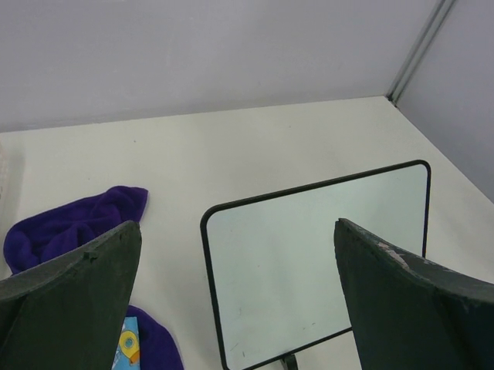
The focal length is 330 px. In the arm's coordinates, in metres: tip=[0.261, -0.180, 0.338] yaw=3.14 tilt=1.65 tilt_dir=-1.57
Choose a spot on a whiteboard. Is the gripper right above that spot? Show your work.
Whiteboard: pixel (279, 306)
Spot straight below the gripper: below the image
Error right in the image ~ 0.082 m
Error up in the image ~ 0.073 m
Image right, in the arm's axes = (cos(yaw), sin(yaw)) = (cos(3.14), sin(3.14)) = (-1.000, 0.002)
Image up, in the arm's axes = (-sin(yaw), cos(yaw)) = (-0.002, -1.000)
Move = error right * image right + error up * image up = 0.082 * (-1.000, 0.002) + 0.073 * (-0.002, -1.000) = (-0.082, -0.073) m
Goal = tip + move = (0.261, -0.180) + (-0.082, -0.073) = (0.179, -0.253) m
Length of the move = sqrt((-0.082)**2 + (-0.073)**2) = 0.110 m
Lined up (within 0.02 m)? 0.110 >= 0.02, so no
